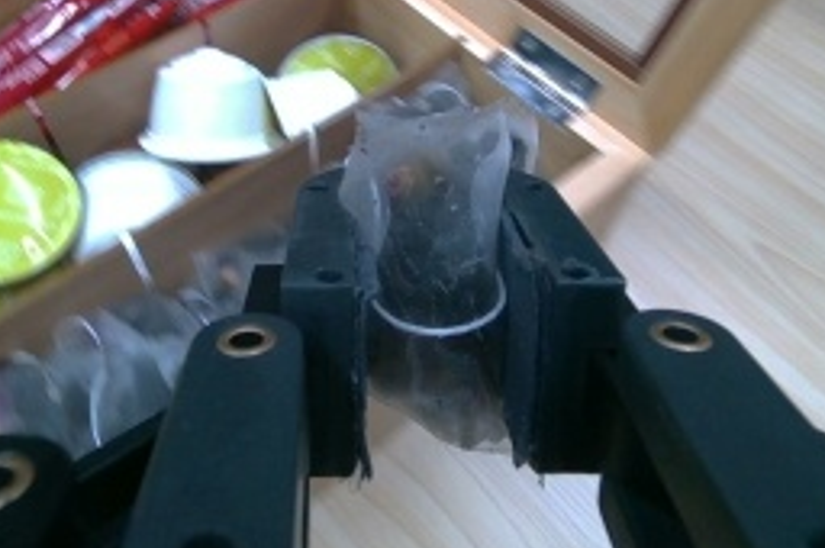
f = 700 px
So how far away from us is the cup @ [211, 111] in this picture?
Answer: 24.8 centimetres
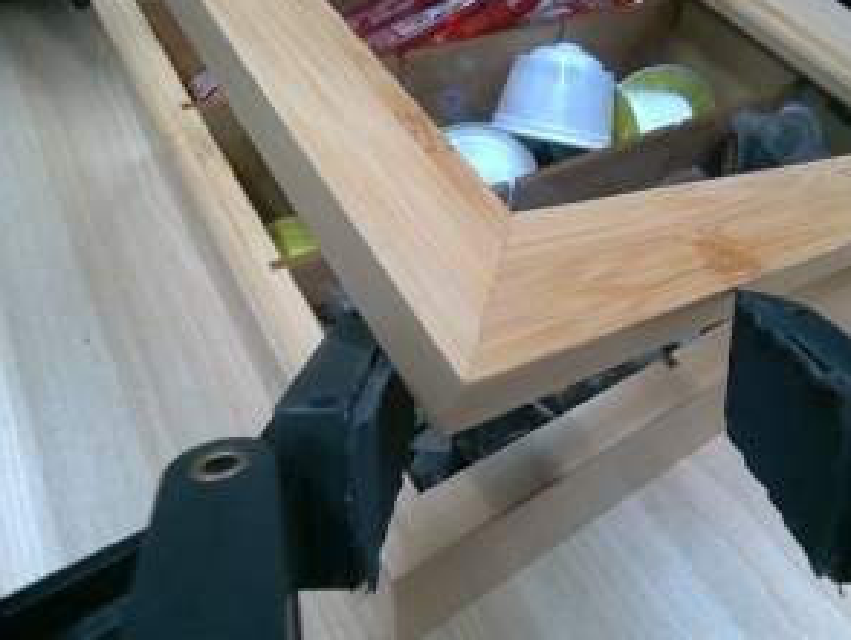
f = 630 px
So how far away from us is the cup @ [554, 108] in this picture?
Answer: 22.4 centimetres
